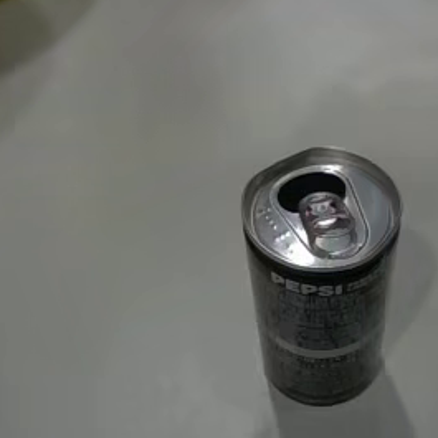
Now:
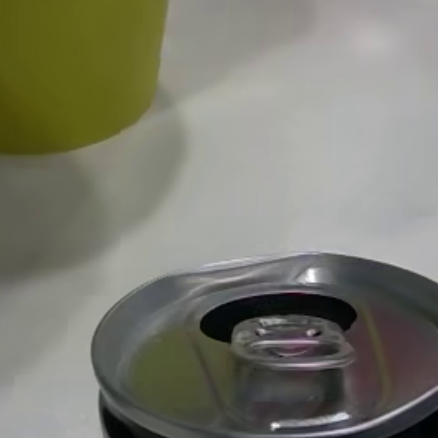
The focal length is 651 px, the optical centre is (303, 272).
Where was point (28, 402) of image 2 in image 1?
[22, 136]
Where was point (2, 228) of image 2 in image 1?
out of view
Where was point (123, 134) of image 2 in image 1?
out of view
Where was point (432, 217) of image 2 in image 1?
out of view
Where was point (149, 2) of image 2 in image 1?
out of view
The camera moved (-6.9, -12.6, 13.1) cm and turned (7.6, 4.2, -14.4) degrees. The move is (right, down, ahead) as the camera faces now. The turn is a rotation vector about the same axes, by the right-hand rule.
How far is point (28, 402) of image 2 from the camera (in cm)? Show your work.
Match in image 1: (22, 136)
Lens distortion: small
With the camera's turn undone = (22, 136) rotated by (-7.6, -4.2, 14.4) degrees = (5, 149)
Parallax in y = 149 - 402 = -253 px
Pixels from centre = 149 - 272 = -123 px
Depth = (focal length * move down - pixels from centre * move ahead) / parallax = (651 * (-12.6) - (-123) * 13.1) / (-253) = (-8202.6 - (-1611.3)) / (-253) = -6591.3 / (-253) = 26.1 cm
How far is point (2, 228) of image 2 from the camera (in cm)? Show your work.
Match in image 1: out of view, so can't triangulate
Depth: about 31.3 cm
